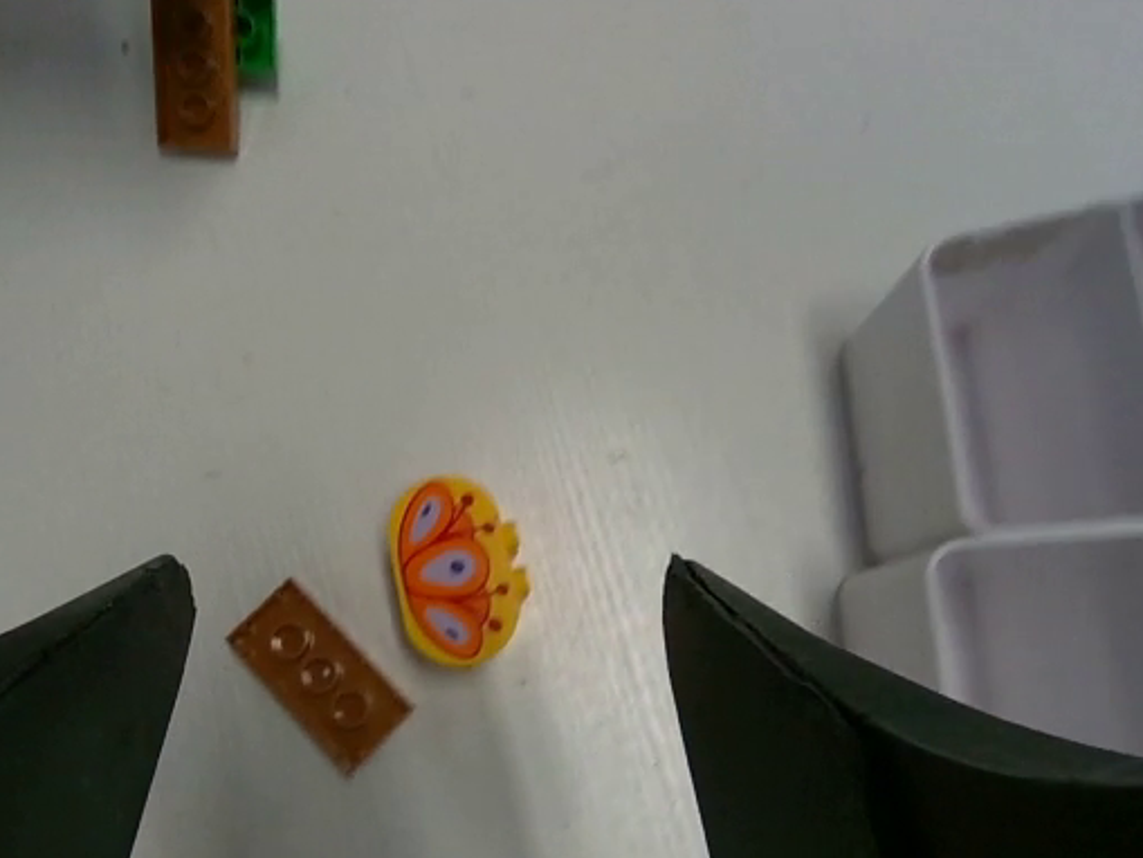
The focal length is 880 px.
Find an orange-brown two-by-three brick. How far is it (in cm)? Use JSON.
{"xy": [196, 52], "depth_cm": 34.7}
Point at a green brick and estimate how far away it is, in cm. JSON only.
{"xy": [254, 3], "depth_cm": 34.9}
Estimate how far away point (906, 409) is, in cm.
28.2
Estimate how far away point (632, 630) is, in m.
0.314
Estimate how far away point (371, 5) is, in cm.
38.0
